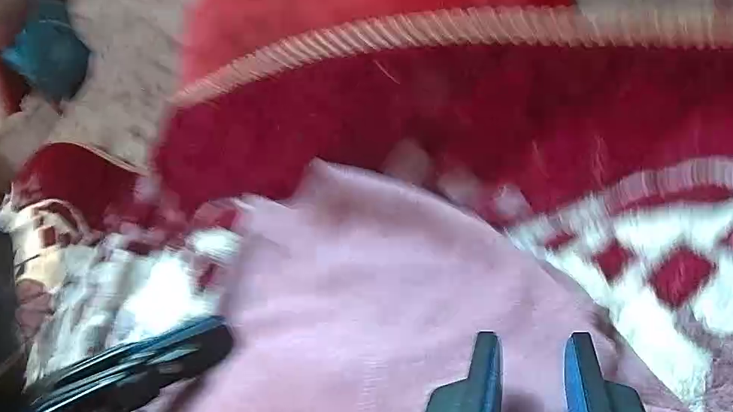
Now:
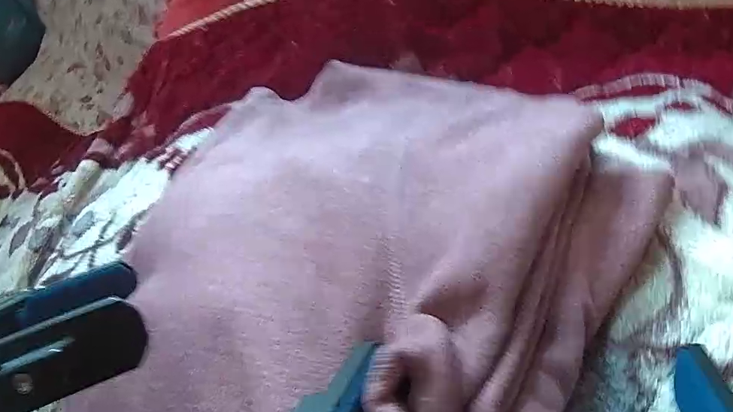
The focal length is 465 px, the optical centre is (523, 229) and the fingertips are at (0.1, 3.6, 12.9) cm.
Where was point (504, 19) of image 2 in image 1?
[532, 76]
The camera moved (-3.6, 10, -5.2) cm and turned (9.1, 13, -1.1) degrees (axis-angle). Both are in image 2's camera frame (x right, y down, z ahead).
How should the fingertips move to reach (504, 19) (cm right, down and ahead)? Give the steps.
In image 1: (532, 76)
Lens distortion: too large to triangulate
Depth by eye: about 29.2 cm
Right of the camera: about -1.3 cm
Down from the camera: about -14.2 cm
Offset = (right, down, depth) - fingertips = (-1.3, -14.2, 29.2) - (0.1, 3.6, 12.9) = (-1.4, -17.8, 16.3) cm
Would the fingertips close on that exact spot? no
